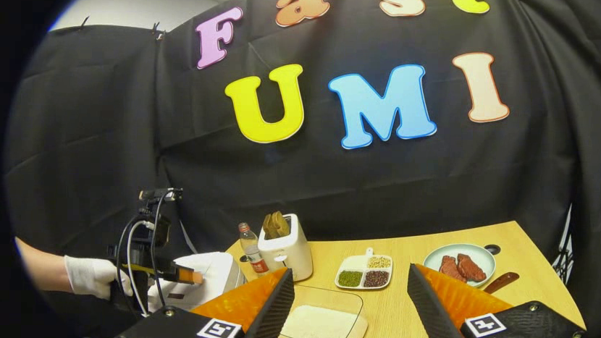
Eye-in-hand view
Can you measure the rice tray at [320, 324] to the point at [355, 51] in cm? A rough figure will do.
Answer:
95 cm
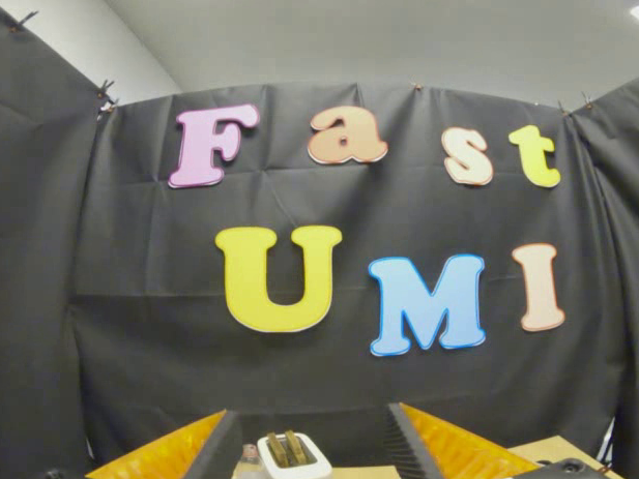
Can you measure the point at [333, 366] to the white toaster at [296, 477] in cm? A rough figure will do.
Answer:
42 cm
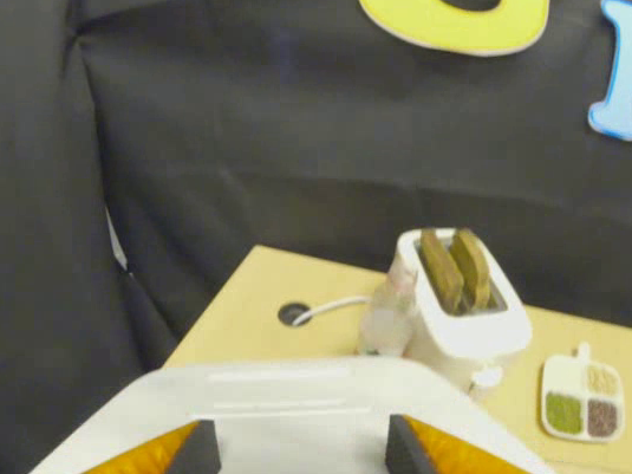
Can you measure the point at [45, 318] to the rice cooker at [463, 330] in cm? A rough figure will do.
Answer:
80 cm
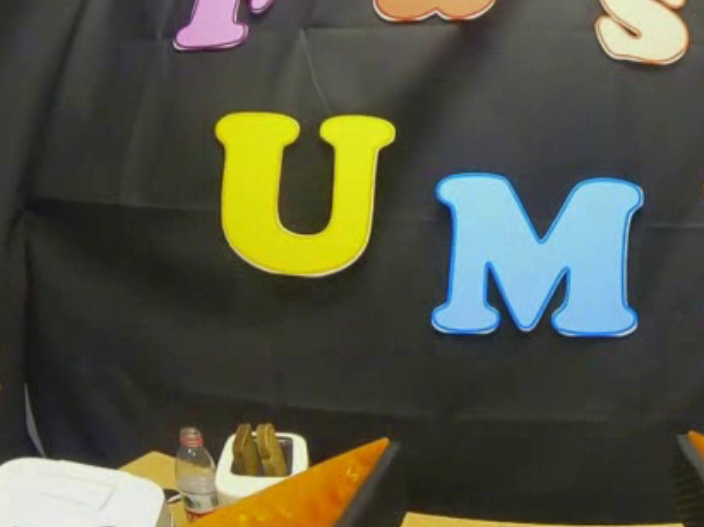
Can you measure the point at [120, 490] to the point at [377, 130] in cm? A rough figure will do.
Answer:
75 cm
